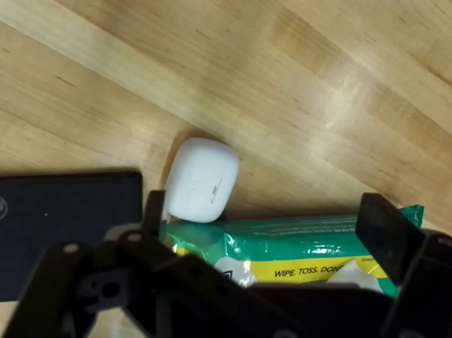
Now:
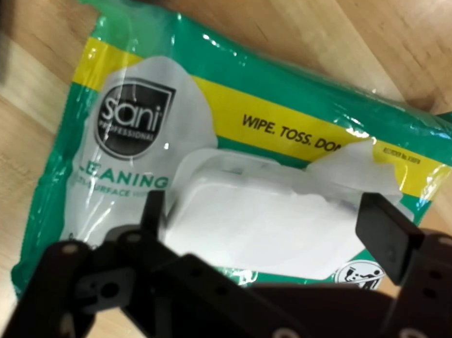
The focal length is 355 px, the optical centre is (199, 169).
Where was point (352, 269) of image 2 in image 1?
hidden
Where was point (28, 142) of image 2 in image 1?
hidden
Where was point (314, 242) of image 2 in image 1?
hidden
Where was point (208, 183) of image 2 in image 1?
hidden
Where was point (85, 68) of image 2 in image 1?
hidden
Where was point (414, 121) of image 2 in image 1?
hidden
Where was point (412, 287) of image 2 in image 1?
on the gripper
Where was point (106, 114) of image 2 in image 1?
hidden
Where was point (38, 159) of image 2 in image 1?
hidden
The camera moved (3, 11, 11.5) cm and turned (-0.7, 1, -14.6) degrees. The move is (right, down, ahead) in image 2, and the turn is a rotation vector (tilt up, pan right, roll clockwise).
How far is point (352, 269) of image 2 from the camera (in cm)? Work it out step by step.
Same point in image 1: hidden, so can't triangulate
Depth by eye ≈ 21.0 cm
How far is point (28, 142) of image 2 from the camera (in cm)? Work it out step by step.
Same point in image 1: hidden, so can't triangulate
Depth by eye ≈ 19.8 cm
